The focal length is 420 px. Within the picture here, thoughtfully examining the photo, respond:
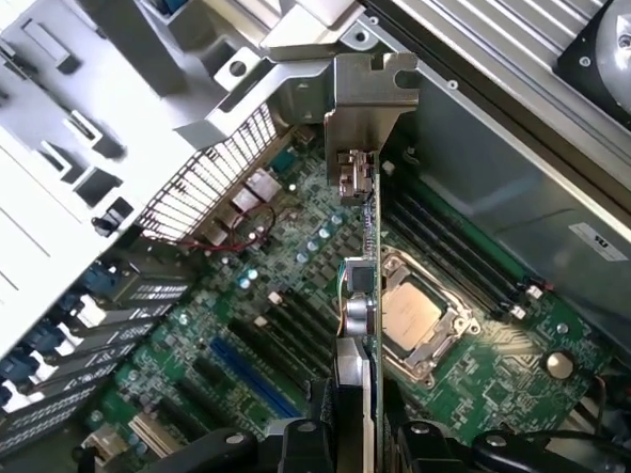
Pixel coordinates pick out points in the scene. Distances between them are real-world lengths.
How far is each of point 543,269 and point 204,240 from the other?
0.260 m

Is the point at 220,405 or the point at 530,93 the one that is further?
the point at 530,93

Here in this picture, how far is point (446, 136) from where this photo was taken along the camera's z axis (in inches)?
9.59

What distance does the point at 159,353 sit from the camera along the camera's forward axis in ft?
1.104

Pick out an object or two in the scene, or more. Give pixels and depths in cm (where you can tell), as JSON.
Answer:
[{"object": "gpu", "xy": [359, 296]}, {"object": "motherboard", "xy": [490, 385], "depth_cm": 32.4}]

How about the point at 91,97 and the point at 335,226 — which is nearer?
the point at 335,226

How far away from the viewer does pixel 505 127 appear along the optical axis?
0.195 meters

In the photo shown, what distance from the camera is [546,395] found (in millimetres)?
321

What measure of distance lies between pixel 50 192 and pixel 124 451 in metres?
0.231

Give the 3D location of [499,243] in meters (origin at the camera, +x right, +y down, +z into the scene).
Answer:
(0.146, 0.006, 0.332)

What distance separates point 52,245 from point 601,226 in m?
0.409

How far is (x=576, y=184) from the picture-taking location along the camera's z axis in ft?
0.629

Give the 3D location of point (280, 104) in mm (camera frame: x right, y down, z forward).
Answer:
(-23, -85, 270)

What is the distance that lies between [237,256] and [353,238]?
9.5 centimetres

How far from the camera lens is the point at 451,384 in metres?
0.325

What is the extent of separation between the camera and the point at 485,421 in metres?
0.321

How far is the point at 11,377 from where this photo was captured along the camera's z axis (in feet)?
0.708

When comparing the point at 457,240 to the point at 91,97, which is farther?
the point at 91,97
